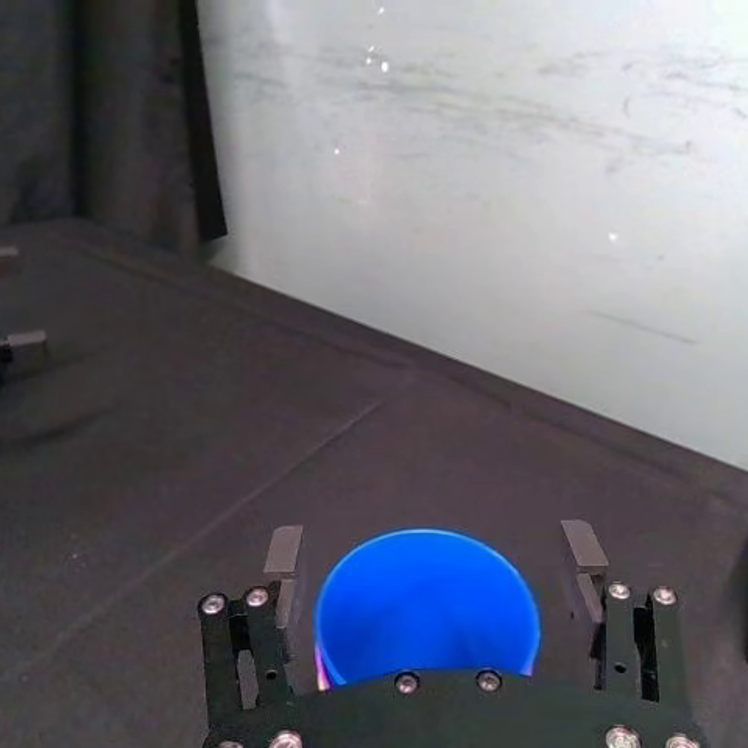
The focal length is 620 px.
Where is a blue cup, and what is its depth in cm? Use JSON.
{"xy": [419, 599], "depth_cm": 21.0}
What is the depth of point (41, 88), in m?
0.703
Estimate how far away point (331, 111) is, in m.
0.818
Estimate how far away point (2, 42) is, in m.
0.663
